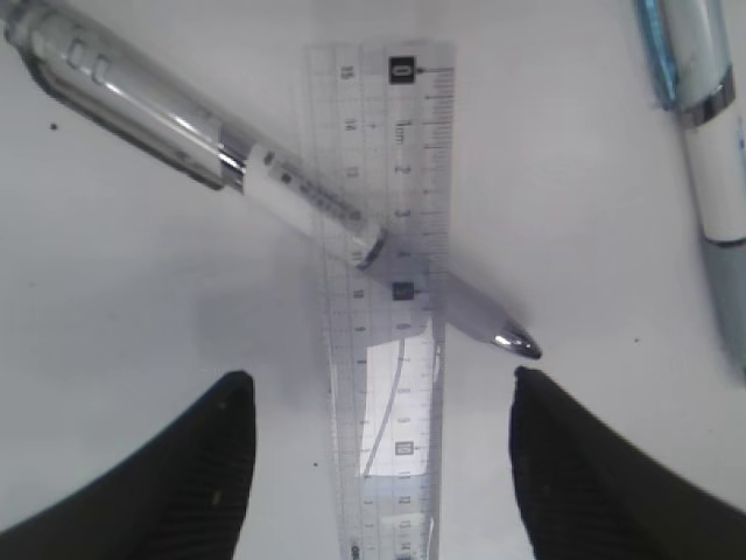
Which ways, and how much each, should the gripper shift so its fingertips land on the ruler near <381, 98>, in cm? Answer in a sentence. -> 0.1 cm to the left, 6.1 cm up and 3.1 cm forward to get there.
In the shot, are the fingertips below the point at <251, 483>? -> No.
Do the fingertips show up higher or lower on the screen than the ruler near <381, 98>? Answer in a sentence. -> In the image, the fingertips appear lower than the ruler near <381, 98>.
